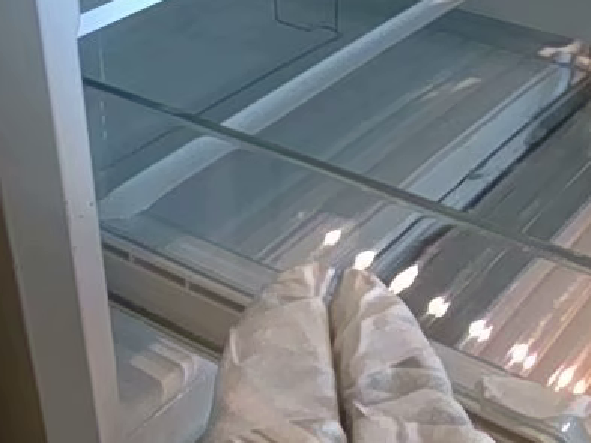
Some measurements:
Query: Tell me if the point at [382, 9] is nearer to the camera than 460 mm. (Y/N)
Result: N.
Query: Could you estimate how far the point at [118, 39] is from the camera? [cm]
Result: 40.7 cm.
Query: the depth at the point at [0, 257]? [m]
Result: 0.319 m.
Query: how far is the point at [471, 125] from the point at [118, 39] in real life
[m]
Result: 0.315 m.
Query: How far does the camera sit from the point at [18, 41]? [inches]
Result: 11.5 in.
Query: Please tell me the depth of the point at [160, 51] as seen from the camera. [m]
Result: 0.444 m.
